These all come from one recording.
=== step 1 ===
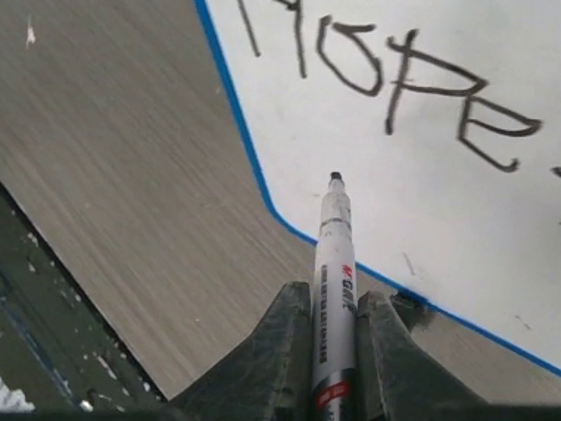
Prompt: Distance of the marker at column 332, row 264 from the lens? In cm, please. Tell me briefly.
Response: 14.4 centimeters.

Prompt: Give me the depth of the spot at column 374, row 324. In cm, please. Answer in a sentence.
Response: The depth is 11.4 centimeters.

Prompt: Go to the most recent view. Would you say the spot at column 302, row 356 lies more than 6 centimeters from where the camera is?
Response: Yes.

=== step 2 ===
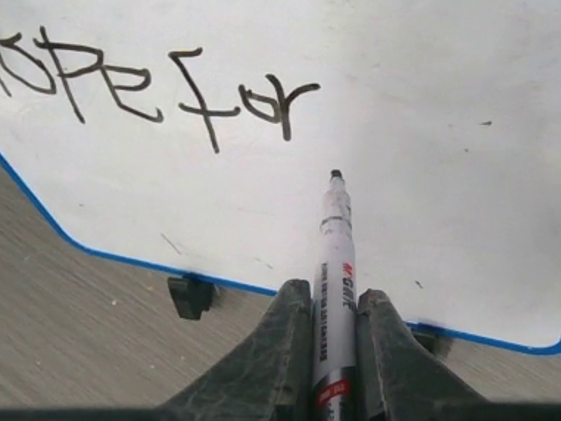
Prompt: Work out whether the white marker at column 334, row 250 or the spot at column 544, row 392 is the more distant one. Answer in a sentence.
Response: The spot at column 544, row 392 lies farther out.

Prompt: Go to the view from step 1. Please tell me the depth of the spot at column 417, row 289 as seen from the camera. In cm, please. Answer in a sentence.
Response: That's 30.6 centimeters.

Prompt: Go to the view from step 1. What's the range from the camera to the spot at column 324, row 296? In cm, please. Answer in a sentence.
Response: That's 13.3 centimeters.

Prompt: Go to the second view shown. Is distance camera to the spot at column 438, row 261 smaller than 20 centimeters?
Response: No.

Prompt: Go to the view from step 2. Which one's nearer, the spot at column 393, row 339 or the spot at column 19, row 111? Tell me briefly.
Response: The spot at column 393, row 339, it seems.

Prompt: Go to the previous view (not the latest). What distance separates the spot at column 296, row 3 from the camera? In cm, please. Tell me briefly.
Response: 20.2 centimeters from the camera.

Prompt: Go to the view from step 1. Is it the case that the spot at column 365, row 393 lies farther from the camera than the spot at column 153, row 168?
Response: No.

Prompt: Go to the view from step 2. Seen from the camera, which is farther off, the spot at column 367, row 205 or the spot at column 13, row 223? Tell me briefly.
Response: The spot at column 13, row 223, I'd say.

